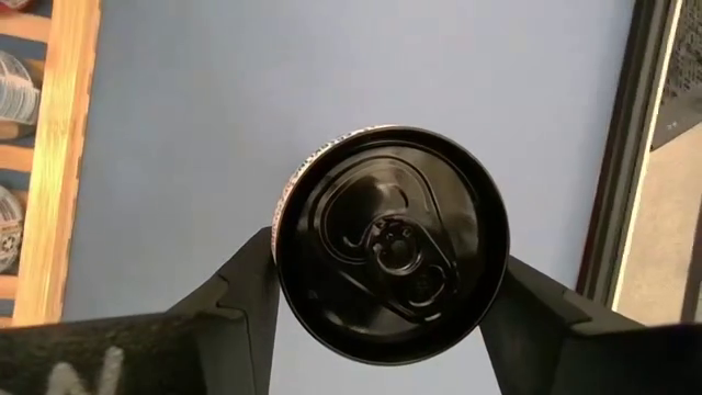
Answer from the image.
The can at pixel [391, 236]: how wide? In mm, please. 59 millimetres
